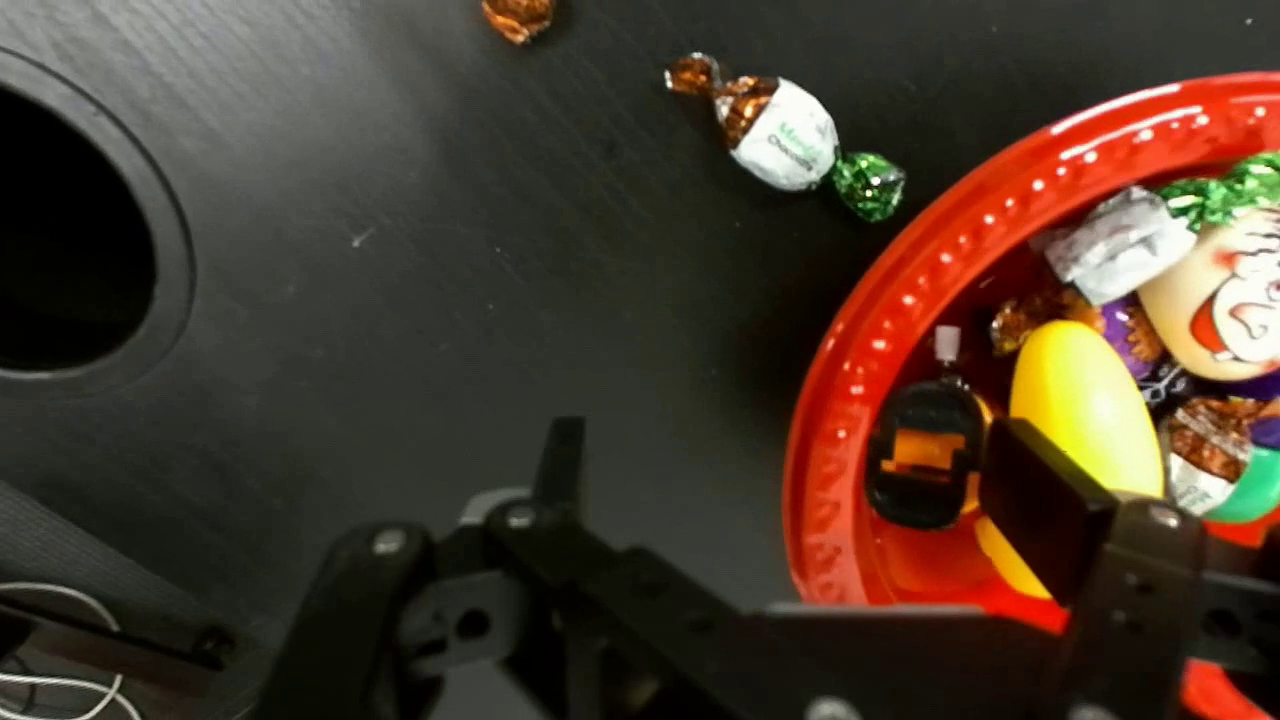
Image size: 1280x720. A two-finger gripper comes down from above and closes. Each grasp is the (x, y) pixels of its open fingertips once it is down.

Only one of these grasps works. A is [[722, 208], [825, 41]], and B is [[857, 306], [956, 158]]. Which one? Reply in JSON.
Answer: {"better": "A", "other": "misses"}

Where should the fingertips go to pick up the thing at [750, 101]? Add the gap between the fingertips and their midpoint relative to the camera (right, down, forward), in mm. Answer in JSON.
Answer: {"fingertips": [[733, 213], [842, 55]], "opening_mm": 44, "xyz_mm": [34, -55, 179]}

